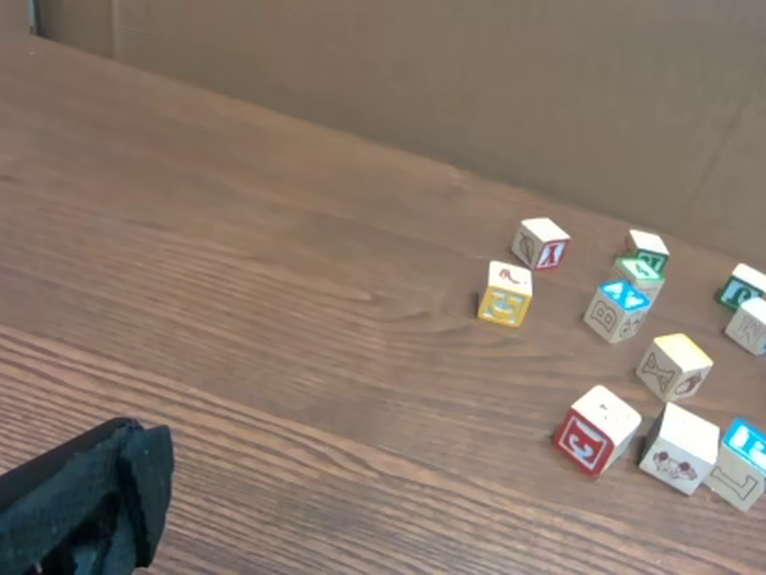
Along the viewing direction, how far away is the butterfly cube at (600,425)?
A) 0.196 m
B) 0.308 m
B)
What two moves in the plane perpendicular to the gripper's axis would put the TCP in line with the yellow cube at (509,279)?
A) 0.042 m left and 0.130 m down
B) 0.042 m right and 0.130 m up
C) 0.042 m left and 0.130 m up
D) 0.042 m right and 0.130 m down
D)
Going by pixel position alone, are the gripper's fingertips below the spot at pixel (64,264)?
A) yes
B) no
A)
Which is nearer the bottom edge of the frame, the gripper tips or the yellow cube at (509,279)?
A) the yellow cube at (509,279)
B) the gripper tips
B)
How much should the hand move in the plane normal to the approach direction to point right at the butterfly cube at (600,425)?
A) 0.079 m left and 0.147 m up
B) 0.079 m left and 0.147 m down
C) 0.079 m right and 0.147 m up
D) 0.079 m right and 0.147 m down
D)
